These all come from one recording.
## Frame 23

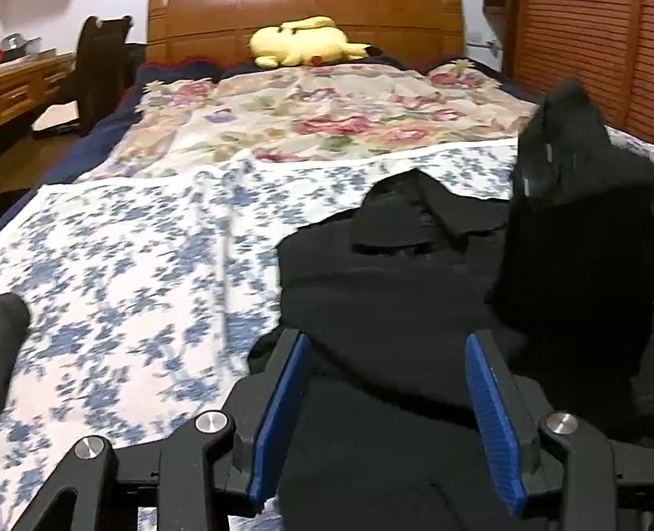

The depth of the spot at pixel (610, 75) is 98.1 centimetres.
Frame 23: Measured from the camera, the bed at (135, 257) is 47.9 centimetres away.
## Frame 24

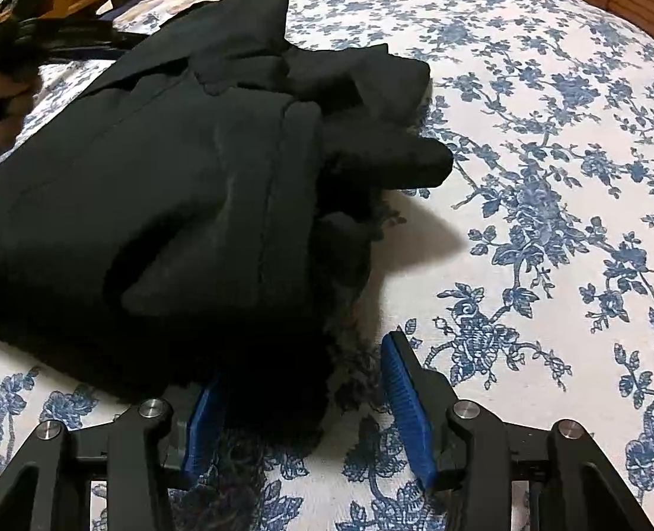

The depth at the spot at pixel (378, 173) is 13.2 centimetres.
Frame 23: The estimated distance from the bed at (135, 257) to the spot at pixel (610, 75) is 130.5 centimetres.
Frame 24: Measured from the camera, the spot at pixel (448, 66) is 27.6 centimetres away.
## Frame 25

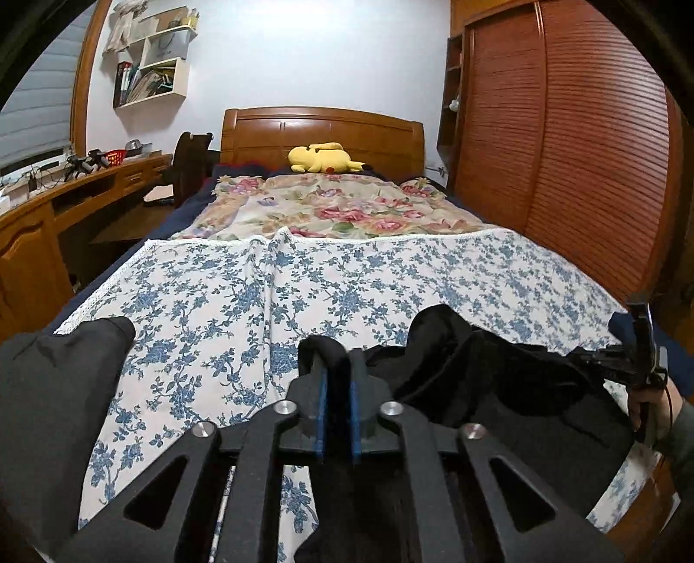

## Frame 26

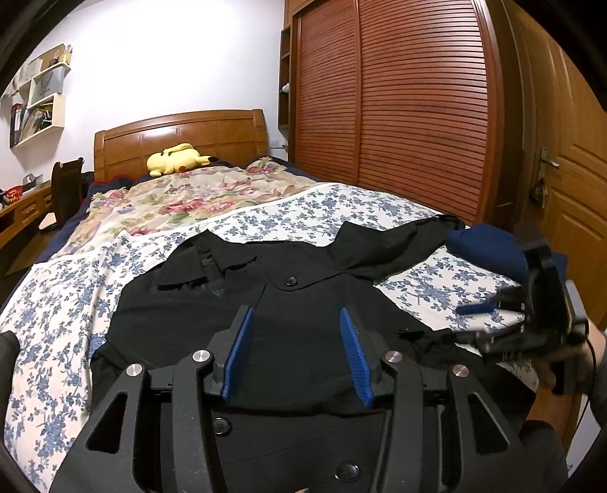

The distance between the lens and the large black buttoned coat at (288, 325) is 31.6 centimetres.
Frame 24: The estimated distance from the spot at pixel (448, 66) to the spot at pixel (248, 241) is 28.0 centimetres.
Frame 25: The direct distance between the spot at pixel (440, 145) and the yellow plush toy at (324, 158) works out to 94.7 centimetres.
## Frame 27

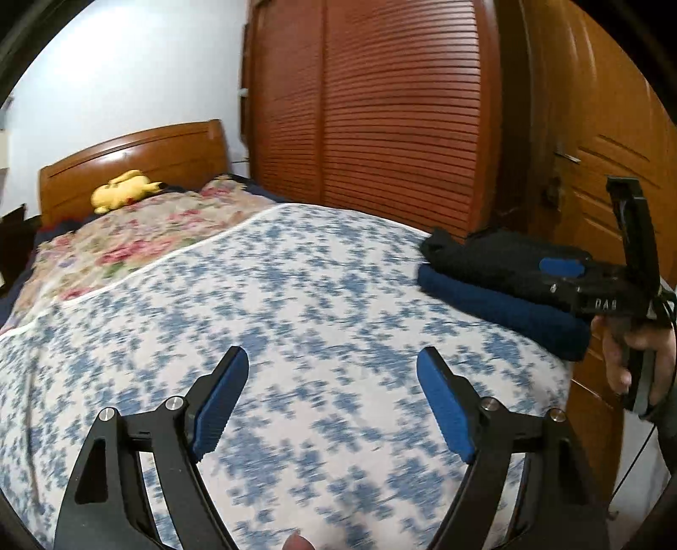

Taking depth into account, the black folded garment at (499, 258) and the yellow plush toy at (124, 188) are 169.7 centimetres apart.
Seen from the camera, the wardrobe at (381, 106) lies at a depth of 67.2 centimetres.
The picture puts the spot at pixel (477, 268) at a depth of 37.5 centimetres.
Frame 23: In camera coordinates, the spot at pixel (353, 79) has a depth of 139.9 centimetres.
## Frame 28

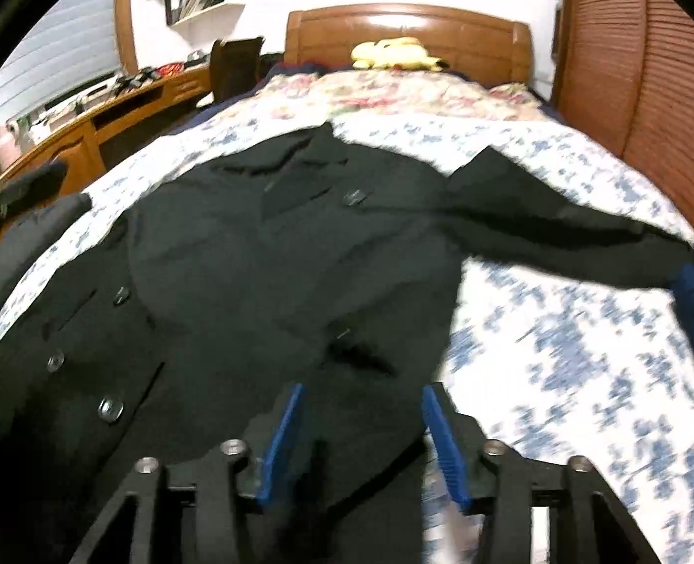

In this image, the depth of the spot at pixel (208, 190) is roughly 37.7 centimetres.
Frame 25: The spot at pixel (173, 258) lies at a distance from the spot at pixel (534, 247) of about 107.1 centimetres.
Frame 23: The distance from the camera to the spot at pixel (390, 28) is 164.4 centimetres.
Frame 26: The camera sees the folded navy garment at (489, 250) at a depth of 39.4 centimetres.
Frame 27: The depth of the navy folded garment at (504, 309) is 34.5 centimetres.
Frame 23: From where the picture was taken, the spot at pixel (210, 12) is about 151.0 centimetres away.
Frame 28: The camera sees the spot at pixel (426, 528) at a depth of 10.9 centimetres.
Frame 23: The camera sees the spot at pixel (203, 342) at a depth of 35.9 centimetres.
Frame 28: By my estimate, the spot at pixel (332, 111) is 74.5 centimetres from the camera.
